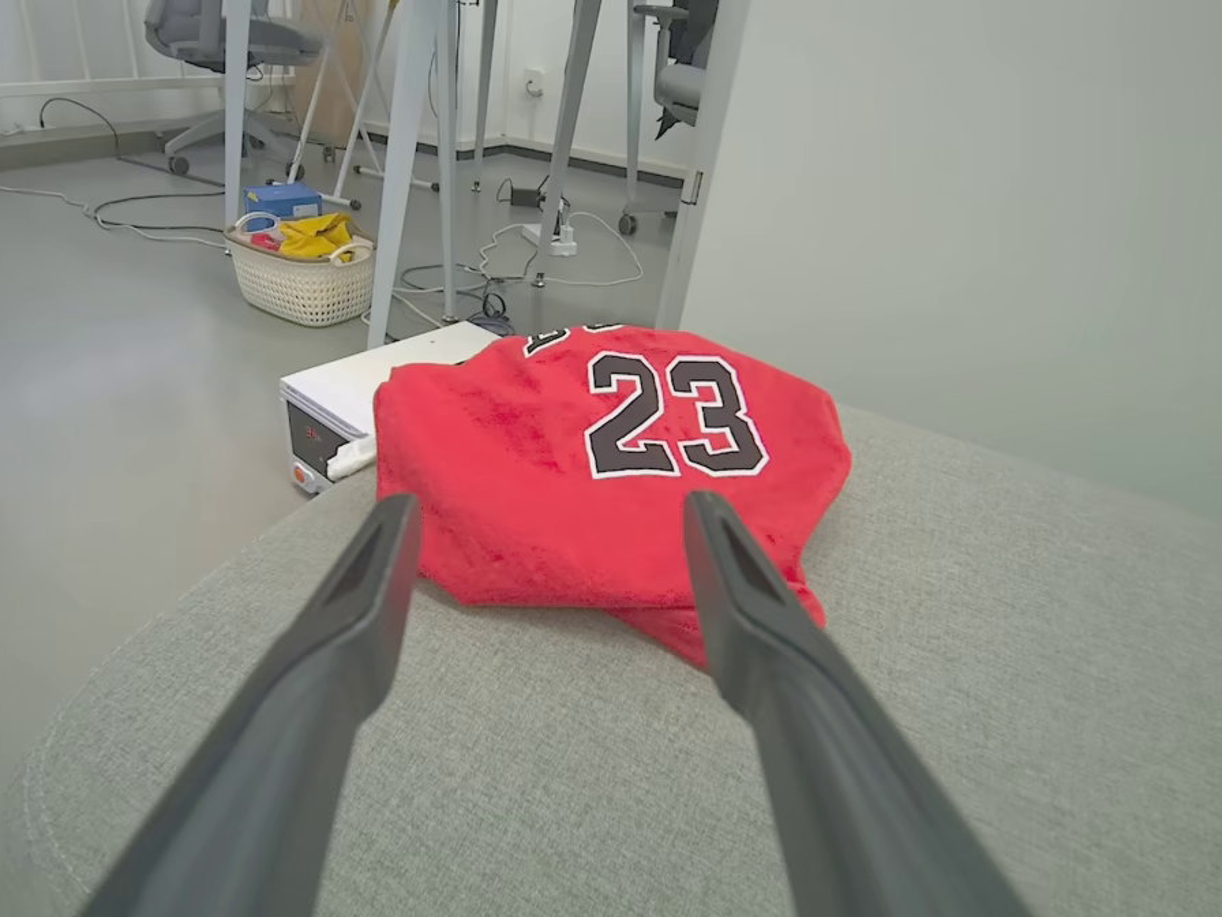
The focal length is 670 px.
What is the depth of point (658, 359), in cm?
36.0
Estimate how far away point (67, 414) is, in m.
1.063
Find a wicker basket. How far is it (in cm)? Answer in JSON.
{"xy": [315, 291], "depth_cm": 131.2}
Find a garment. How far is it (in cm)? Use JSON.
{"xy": [553, 441], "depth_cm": 32.0}
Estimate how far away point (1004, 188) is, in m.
0.559
